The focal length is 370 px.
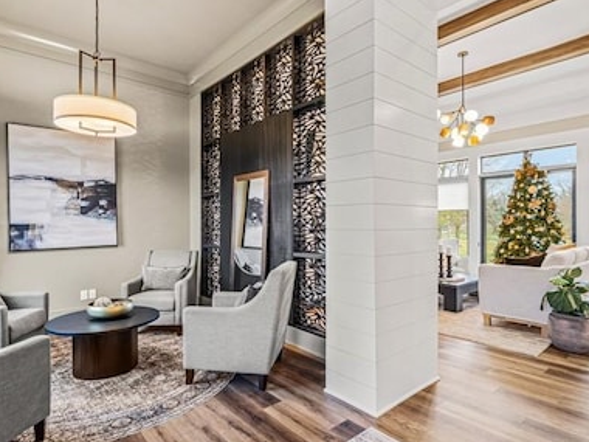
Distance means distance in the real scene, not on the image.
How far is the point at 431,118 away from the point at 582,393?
7.18 ft

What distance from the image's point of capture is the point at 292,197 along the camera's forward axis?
11.7 feet

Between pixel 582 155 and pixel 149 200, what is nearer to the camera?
pixel 149 200

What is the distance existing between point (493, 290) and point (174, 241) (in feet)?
13.7

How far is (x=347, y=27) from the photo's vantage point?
2516 mm

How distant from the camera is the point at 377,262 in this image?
2.34 meters

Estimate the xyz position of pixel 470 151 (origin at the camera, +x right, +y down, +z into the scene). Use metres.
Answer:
(3.46, -1.36, 7.40)

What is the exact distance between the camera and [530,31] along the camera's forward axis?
432 centimetres

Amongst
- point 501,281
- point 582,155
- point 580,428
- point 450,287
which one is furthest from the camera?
point 582,155

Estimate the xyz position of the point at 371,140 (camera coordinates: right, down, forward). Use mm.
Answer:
(476, -498, 2339)

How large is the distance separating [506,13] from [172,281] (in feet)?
14.4

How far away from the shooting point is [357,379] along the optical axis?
2.42 metres

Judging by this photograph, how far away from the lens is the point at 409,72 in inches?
103

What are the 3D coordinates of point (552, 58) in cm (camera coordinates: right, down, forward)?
(327, -206, 481)

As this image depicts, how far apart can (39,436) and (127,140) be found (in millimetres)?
3775

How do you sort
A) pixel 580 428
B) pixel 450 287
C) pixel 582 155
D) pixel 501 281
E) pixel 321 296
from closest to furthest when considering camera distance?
pixel 580 428 → pixel 321 296 → pixel 501 281 → pixel 450 287 → pixel 582 155

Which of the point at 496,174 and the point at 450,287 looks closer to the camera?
the point at 450,287

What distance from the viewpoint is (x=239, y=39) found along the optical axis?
4.37 meters

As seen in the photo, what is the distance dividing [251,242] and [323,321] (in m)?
1.24

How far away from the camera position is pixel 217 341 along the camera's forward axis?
8.41ft

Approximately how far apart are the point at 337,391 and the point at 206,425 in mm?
893

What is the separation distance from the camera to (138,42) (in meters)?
4.49

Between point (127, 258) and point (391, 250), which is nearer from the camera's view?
point (391, 250)
